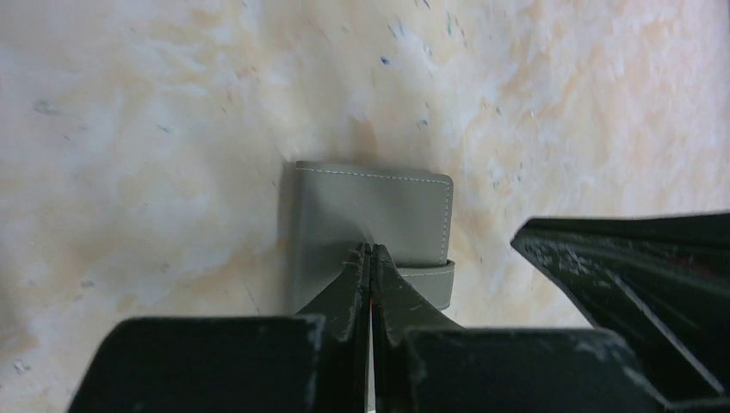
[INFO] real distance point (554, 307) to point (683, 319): 5.2 inches.
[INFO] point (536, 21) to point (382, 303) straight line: 8.2 inches.
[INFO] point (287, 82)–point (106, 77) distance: 2.3 inches.
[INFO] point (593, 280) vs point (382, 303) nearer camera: Point (382, 303).
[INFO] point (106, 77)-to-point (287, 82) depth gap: 1.2 inches.
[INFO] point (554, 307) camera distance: 9.9 inches.
